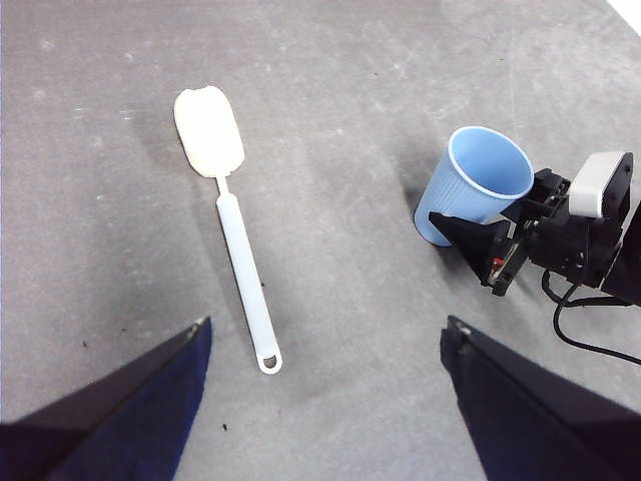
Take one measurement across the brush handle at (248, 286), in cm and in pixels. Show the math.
True size ≈ 17.1 cm
Endpoints: (222, 191), (273, 373)
Size in pixels = √((273 - 222)² + (373 - 191)²) = 189 px
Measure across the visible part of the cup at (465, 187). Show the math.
True size ≈ 7.4 cm
Endpoints: (434, 172), (506, 207)
Size in pixels = √((506 - 434)² + (207 - 172)²) = 80 px
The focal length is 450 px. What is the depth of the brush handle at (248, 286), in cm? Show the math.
Distance from the camera = focal length × true size / size in pixels = 450 × 17.1 / 189 = 40.7 cm
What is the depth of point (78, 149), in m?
0.44
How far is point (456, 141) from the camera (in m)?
0.42
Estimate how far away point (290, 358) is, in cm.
38.8
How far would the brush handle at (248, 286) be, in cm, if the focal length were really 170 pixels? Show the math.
Distance from the camera = focal length × true size / size in pixels = 170 × 17.1 / 189 = 15.4 cm
